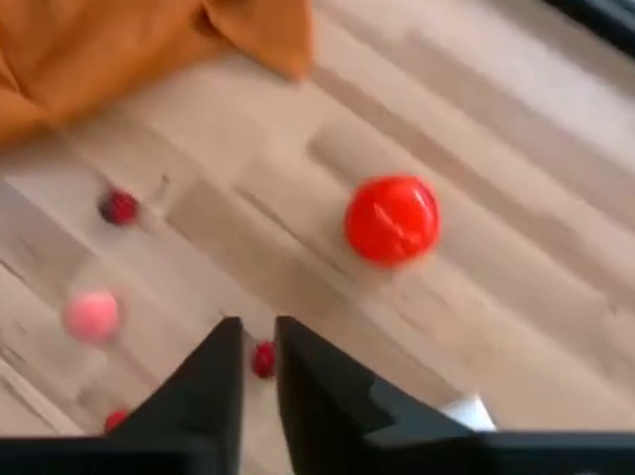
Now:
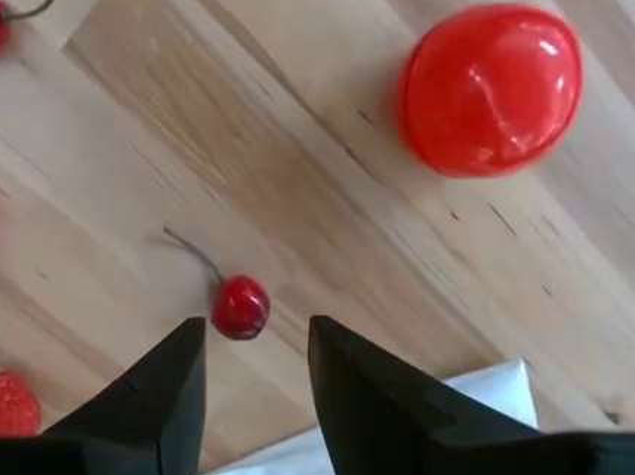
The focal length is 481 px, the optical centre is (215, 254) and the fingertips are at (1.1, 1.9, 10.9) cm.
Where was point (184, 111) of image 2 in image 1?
[230, 248]
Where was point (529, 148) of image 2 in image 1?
[421, 241]
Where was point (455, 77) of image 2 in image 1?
[369, 211]
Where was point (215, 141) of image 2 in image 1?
[249, 264]
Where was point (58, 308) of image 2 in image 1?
[154, 369]
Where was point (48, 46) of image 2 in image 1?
[156, 218]
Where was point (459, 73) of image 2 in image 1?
[370, 209]
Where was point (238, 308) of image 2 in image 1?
[268, 361]
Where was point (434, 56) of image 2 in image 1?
[356, 203]
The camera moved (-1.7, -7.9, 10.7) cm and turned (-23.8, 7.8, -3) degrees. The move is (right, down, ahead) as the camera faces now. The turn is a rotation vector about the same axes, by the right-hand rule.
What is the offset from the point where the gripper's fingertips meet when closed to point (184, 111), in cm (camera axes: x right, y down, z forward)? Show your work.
Same point in image 1: (230, 248)
Lens distortion: small
Without the rotation = (230, 248) rotated by (23.8, -7.8, 3) degrees = (168, 33)
Shift in y = 33 - 111 = -78 px
Pixels from centre = 33 - 254 = -221 px
Depth = (focal length * move down - pixels from centre * move ahead) / shift = (481 * (-7.9) - (-221) * 10.7) / (-78) = (-3799.9 - (-2364.7)) / (-78) = -1435.2 / (-78) = 18.4 cm
Right of the camera = (x - centre x) * depth / focal length = (184 - 215) * 18.4 / 481 = -1.2 cm
Down from the camera = (y - centre y) * depth / focal length = (111 - 254) * 18.4 / 481 = -5.5 cm
Offset = (right, down, depth) - fingertips = (-1.2, -5.5, 18.4) - (1.1, 1.9, 10.9) = (-2.3, -7.4, 7.5) cm
Between the fingers? no
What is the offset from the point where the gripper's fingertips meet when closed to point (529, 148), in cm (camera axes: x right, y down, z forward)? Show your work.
Same point in image 1: (421, 241)
Lens distortion: small
Without the rotation = (421, 241) rotated by (23.8, -7.8, 3) degrees = (368, 42)
Shift in x = 368 - 529 = -161 px
Pixels from centre = 368 - 215 = 153 px
Depth = (focal length * move right - pixels from centre * move ahead) / shift = (481 * (-1.7) - 153 * 10.7) / (-161) = (-817.7 - 1637.1) / (-161) = -2454.8 / (-161) = 15.2 cm
Right of the camera = (x - centre x) * depth / focal length = (529 - 215) * 15.2 / 481 = 9.9 cm
Down from the camera = (y - centre y) * depth / focal length = (148 - 254) * 15.2 / 481 = -3.3 cm
Offset = (right, down, depth) - fingertips = (9.9, -3.3, 15.2) - (1.1, 1.9, 10.9) = (8.8, -5.2, 4.3) cm
Between the fingers? no
